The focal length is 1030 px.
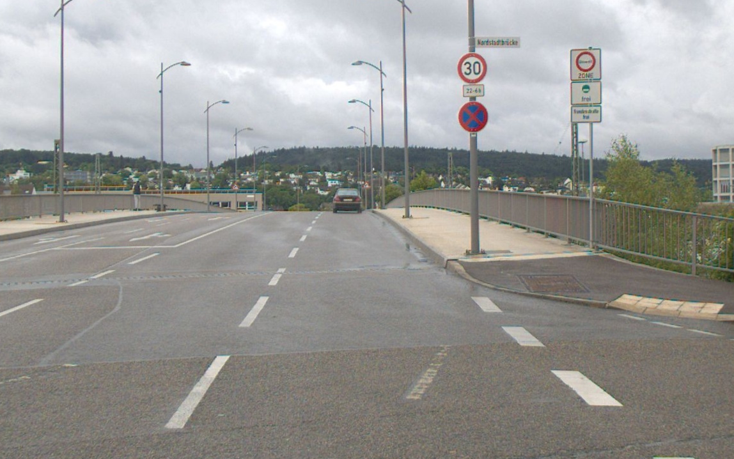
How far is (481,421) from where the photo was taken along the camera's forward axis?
7246 mm

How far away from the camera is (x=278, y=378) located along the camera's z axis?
877 centimetres

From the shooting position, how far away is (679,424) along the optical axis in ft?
23.6

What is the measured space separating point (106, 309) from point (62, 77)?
28.7m

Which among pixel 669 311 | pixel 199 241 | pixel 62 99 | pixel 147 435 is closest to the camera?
pixel 147 435

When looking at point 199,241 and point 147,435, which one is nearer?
point 147,435

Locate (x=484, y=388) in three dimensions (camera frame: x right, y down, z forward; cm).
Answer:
(96, 123, 845)

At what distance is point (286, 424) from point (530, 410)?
1824 mm

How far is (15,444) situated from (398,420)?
2.52m

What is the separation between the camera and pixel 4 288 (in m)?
16.3

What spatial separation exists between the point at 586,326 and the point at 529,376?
370 centimetres

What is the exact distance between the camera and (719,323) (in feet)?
45.2

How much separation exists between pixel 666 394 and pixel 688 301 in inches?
279

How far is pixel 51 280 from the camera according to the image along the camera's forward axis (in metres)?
17.5

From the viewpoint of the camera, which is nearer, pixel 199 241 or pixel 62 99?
pixel 199 241

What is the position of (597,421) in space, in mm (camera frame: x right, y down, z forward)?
(1605, 1276, 7229)

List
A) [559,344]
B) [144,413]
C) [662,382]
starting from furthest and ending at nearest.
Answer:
[559,344] > [662,382] > [144,413]

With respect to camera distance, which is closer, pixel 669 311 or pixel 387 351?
pixel 387 351

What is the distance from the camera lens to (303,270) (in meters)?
19.3

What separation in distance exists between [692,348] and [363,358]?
3.70 m

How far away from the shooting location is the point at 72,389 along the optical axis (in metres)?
8.24

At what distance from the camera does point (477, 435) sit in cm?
678

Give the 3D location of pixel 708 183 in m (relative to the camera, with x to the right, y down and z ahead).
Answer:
(13.01, -1.69, 39.22)
